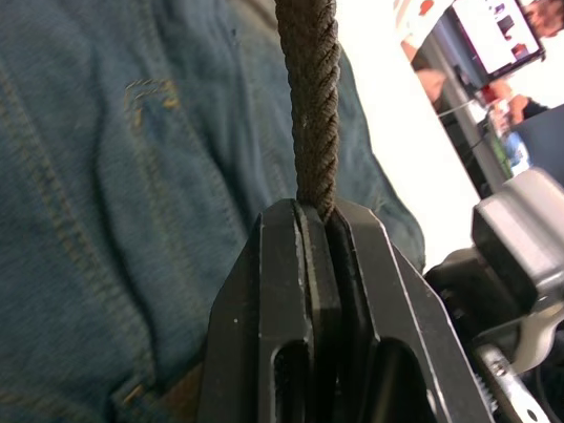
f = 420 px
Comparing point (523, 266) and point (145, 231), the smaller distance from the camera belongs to point (523, 266).
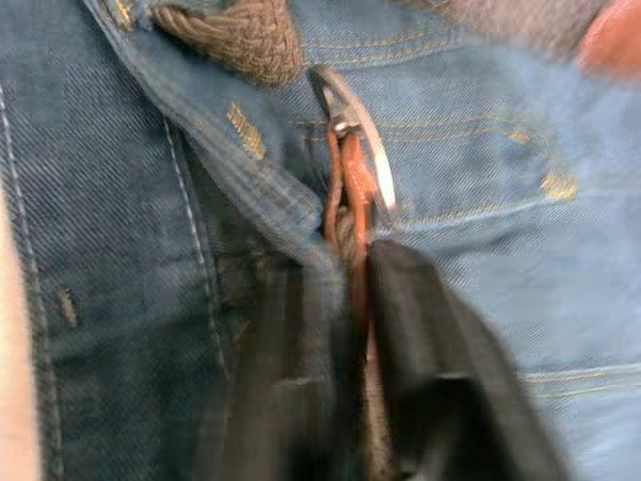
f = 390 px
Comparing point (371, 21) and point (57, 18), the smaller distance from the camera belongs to point (57, 18).
